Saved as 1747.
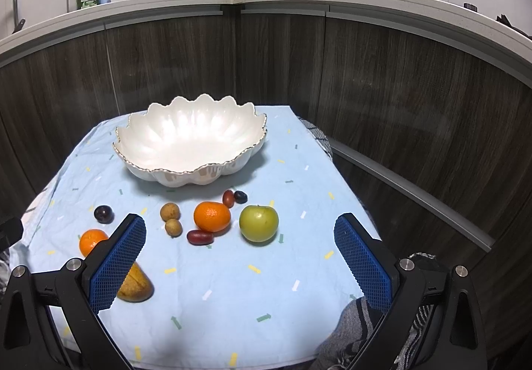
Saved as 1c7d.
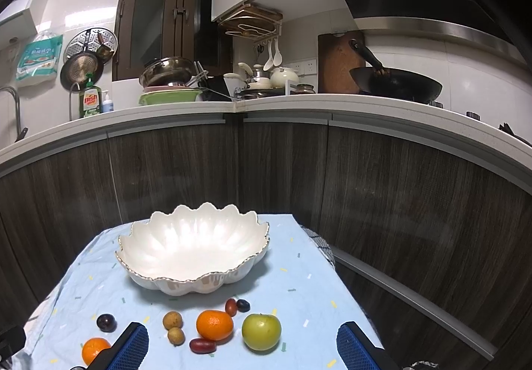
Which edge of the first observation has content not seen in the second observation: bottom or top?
Bottom.

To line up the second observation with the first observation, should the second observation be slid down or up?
Up.

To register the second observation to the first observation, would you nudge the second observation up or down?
Up.

